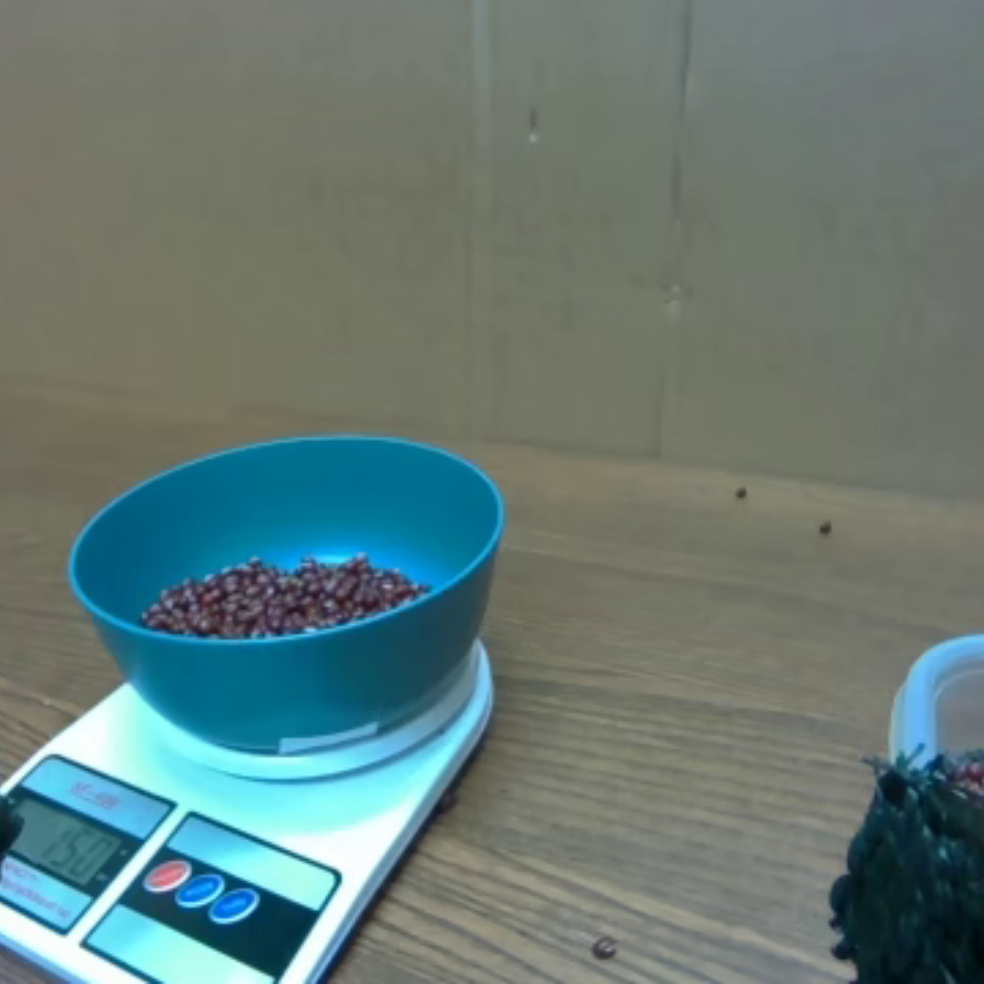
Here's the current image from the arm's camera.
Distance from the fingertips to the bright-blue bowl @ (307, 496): 13 inches.
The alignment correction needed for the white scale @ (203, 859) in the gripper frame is 3 inches to the left and 7 inches down.
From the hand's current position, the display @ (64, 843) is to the left.
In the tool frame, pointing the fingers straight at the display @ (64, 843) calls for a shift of 5 inches to the left and 7 inches down.
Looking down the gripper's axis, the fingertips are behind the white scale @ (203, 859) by 6 inches.
